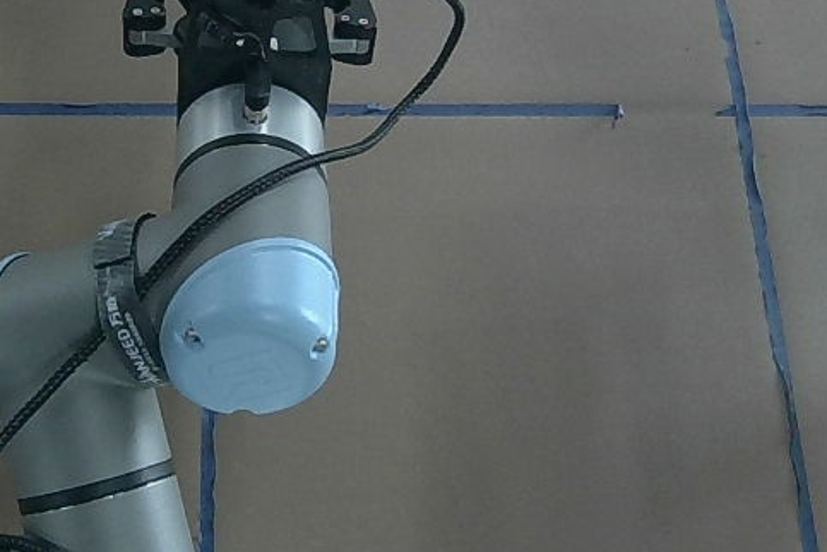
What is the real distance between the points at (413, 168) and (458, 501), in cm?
24.4
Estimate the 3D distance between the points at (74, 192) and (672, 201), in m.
0.437
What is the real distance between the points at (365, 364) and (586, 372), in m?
0.153
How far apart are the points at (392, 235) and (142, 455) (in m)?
0.369
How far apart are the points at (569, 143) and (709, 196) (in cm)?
10.7
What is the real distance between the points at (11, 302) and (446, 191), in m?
0.426
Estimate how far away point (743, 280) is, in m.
0.853
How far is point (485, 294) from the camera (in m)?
0.850
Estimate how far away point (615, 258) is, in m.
0.857
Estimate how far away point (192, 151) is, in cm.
56.7
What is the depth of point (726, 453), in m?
0.810
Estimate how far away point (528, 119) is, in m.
0.897
